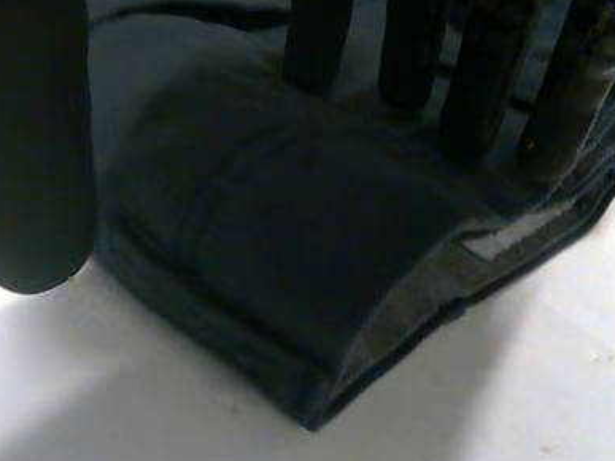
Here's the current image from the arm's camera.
far object pixel (483, 455) vs pixel (151, 449): pixel (483, 455)
range pixel (151, 396) to pixel (317, 452) (inches): 1.4
camera-to-pixel (299, 410) distance (inches): 4.9
pixel (151, 396) camera range (inches): 4.8
pixel (317, 452) camera range (inches): 5.0
depth reading for pixel (116, 437) (inches): 4.5
